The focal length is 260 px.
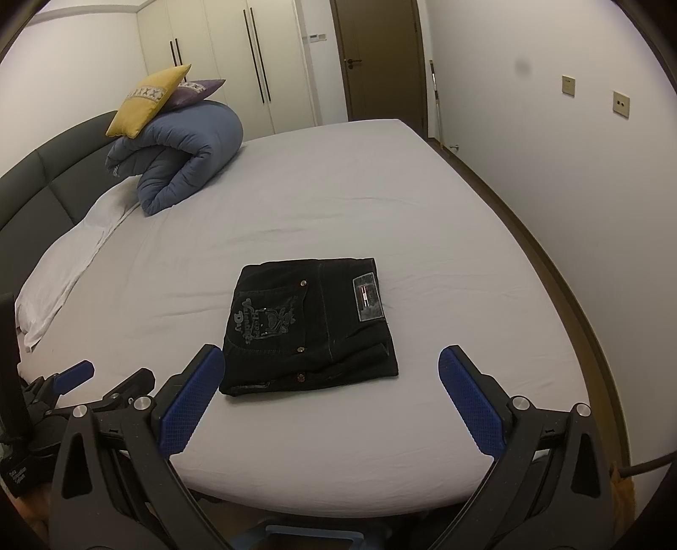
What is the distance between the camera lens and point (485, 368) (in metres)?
0.291

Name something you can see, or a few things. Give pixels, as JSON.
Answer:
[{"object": "wall", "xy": [571, 189]}]
